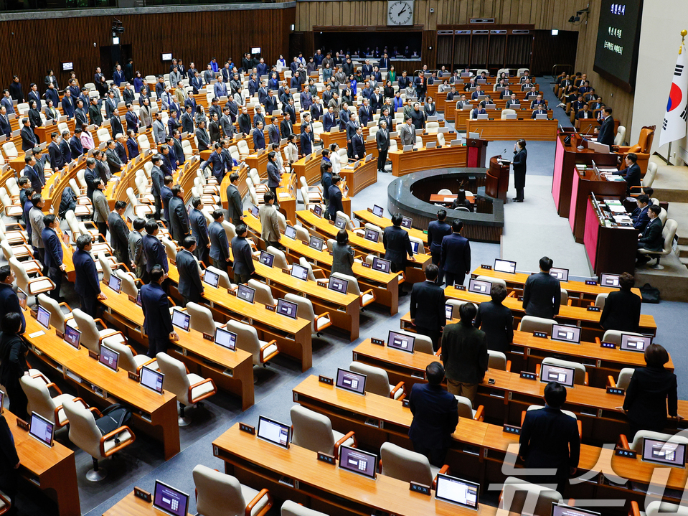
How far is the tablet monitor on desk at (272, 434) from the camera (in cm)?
517.6
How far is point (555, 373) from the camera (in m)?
5.934
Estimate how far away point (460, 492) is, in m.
4.383
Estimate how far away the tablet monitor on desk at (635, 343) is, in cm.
670.7
